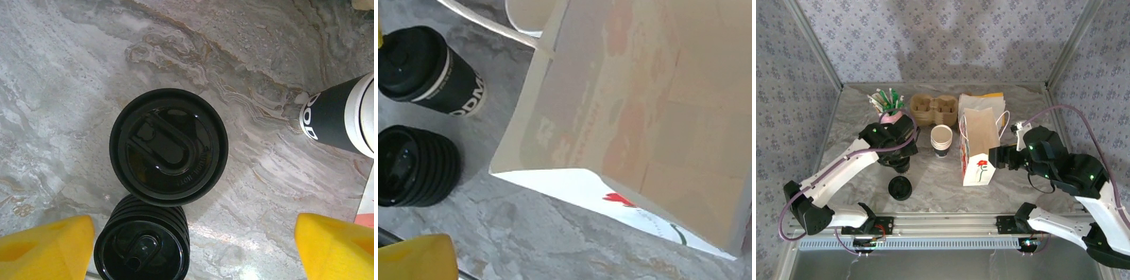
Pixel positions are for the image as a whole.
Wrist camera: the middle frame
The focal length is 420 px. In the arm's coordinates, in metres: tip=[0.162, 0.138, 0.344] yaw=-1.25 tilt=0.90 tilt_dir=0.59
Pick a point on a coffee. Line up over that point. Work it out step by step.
Coffee: pixel (428, 76)
Going straight down, the gripper lands at: (724, 269)
Error right in the image ≈ -0.267 m
Error up in the image ≈ 0.191 m
Image right, in the arm's axes = (cos(yaw), sin(yaw)) = (cos(-1.25), sin(-1.25)) = (0.315, -0.949)
Image up, in the arm's axes = (-sin(yaw), cos(yaw)) = (0.949, 0.315)
Move = error right × image right + error up × image up = -0.267 × (0.315, -0.949) + 0.191 × (0.949, 0.315) = (0.097, 0.314) m
New position = tip + move = (0.162, 0.138) + (0.097, 0.314) = (0.259, 0.452) m
Distance to move = √(0.097² + 0.314²) = 0.329 m
Lined up before the move (within 0.02 m)? 0.329 ≥ 0.02, so no
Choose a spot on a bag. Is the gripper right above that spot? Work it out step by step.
Bag: pixel (678, 42)
Going straight down, the gripper lands at: (724, 269)
Error right in the image ≈ -0.018 m
Error up in the image ≈ 0.228 m
Image right, in the arm's axes = (cos(yaw), sin(yaw)) = (cos(-1.25), sin(-1.25)) = (0.315, -0.949)
Image up, in the arm's axes = (-sin(yaw), cos(yaw)) = (0.949, 0.315)
Move = error right × image right + error up × image up = -0.018 × (0.315, -0.949) + 0.228 × (0.949, 0.315) = (0.211, 0.089) m
New position = tip + move = (0.162, 0.138) + (0.211, 0.089) = (0.373, 0.227) m
Distance to move = √(0.211² + 0.089²) = 0.229 m
Lined up (within 0.02 m)? 0.229 ≥ 0.02, so no
